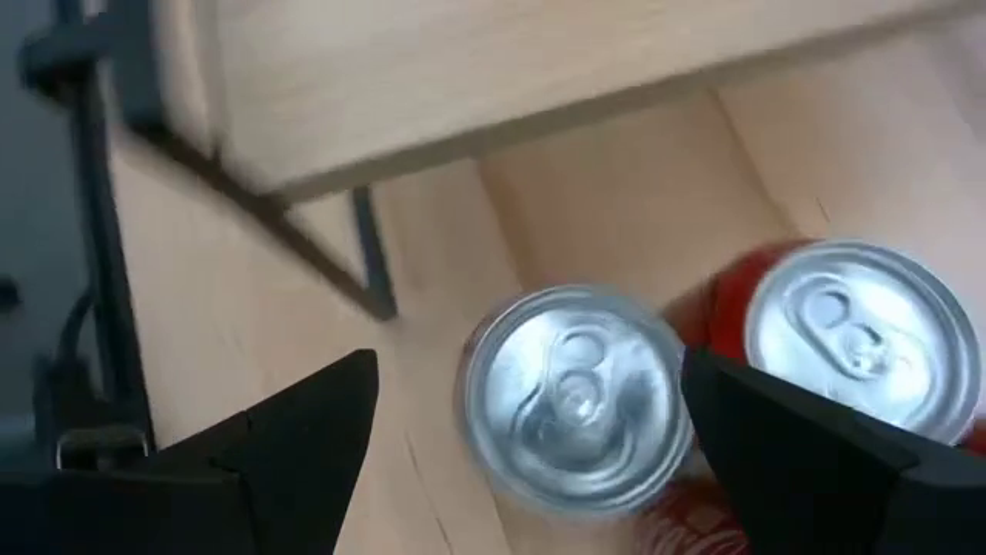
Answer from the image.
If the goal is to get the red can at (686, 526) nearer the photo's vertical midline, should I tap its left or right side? right
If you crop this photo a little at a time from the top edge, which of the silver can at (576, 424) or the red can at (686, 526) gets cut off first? the silver can
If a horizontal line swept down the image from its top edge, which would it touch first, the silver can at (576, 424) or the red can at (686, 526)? the silver can
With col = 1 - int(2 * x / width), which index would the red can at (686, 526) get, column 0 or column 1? column 0
